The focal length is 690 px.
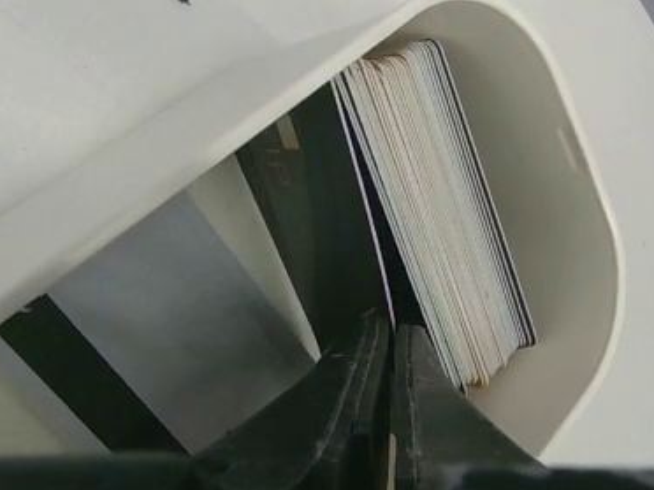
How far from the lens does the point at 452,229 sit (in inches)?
5.92

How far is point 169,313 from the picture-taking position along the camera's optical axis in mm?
183

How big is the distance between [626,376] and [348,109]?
244mm

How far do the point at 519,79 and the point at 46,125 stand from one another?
109 mm

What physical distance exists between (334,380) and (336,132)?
5.2 centimetres

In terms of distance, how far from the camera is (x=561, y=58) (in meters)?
0.277

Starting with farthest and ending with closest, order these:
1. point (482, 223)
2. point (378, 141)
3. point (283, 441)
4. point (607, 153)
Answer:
point (607, 153)
point (482, 223)
point (378, 141)
point (283, 441)

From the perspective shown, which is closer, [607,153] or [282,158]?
[282,158]

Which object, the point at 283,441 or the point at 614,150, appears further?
the point at 614,150

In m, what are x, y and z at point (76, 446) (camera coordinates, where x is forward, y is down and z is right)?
(0.170, 0.048, -0.059)

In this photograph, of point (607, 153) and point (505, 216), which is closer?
point (505, 216)

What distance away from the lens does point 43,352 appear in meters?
0.165

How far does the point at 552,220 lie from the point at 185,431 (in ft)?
0.358

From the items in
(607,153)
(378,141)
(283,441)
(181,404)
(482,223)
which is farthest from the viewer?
(607,153)

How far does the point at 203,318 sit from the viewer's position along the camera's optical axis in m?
0.188

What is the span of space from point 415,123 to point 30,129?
0.292ft

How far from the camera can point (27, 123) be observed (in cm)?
16.6

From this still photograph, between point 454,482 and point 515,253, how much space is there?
5.73 inches

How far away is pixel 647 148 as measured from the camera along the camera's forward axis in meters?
0.318

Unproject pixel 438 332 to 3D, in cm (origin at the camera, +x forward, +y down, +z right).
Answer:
(15.2, 2.0, 2.5)

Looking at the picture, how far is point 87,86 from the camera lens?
17.3cm

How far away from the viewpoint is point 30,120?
166 mm

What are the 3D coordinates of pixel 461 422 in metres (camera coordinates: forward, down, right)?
(0.087, 0.023, 0.017)
